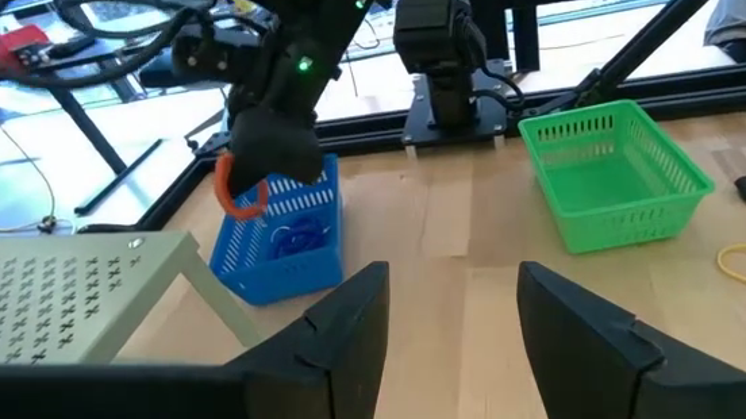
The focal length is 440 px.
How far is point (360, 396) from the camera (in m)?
0.074
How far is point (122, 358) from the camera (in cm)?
39.2
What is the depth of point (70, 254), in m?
0.253
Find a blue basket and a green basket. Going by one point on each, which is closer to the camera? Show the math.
Blue basket: at (265, 280), depth ~ 37.9 cm
Green basket: at (626, 185), depth ~ 42.1 cm
Depths: 37.9 < 42.1
Answer: blue basket
